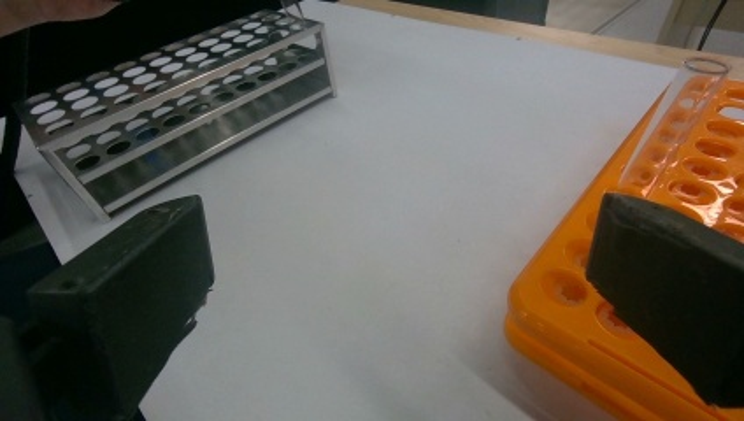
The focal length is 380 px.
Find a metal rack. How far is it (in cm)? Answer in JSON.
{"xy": [125, 107], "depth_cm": 27.1}
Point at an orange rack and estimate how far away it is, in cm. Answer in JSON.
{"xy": [564, 328], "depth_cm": 14.6}
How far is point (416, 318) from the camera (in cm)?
20.7
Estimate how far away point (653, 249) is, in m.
0.07
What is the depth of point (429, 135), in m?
0.33
